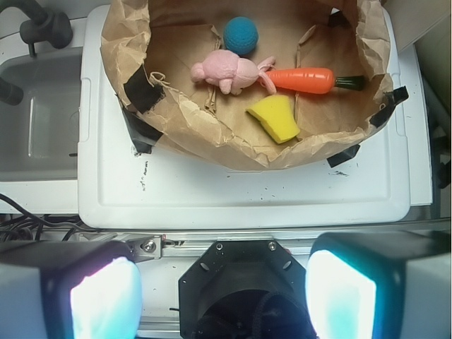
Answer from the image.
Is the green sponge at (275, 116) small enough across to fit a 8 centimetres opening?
Yes
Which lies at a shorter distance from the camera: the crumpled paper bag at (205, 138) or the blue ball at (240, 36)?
The crumpled paper bag
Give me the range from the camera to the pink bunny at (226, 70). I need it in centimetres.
25.4 centimetres
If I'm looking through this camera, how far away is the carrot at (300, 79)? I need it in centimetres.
26.3 centimetres
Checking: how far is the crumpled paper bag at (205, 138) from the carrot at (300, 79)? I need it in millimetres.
165 millimetres
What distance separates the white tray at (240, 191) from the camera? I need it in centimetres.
28.2 centimetres
